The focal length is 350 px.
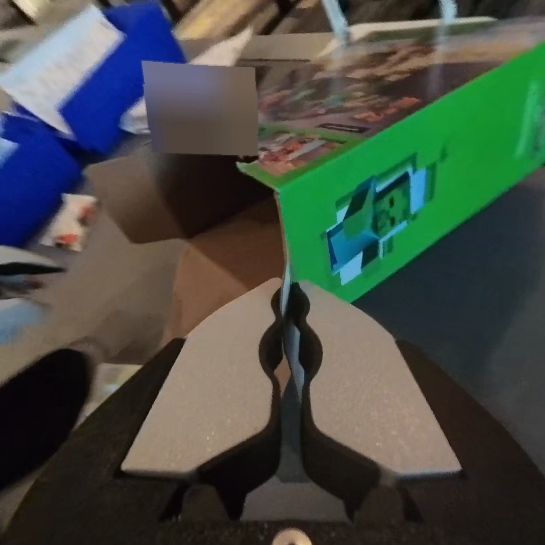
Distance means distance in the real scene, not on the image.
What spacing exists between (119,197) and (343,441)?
255mm

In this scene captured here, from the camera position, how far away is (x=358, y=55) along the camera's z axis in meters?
0.289

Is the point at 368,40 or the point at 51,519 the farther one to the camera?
the point at 368,40

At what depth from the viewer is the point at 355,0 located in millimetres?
2102

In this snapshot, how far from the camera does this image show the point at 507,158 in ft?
0.690

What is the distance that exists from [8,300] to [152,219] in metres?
0.139

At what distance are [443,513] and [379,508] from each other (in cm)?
1.1

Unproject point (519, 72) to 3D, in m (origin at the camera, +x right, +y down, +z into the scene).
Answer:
(0.129, -0.102, 0.186)

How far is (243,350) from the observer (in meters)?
0.090

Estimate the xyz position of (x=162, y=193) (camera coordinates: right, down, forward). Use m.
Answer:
(-0.077, -0.054, 0.264)

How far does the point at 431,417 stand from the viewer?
69 millimetres

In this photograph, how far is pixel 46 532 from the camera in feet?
0.176

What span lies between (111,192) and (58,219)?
41.9cm

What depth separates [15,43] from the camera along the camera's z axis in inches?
52.35

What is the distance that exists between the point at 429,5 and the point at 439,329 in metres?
2.095

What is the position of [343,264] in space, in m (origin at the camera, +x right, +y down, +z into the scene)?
(0.035, -0.003, 0.167)

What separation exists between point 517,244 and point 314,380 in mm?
272

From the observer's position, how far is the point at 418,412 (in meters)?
0.071

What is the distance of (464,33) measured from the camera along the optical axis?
0.781 feet
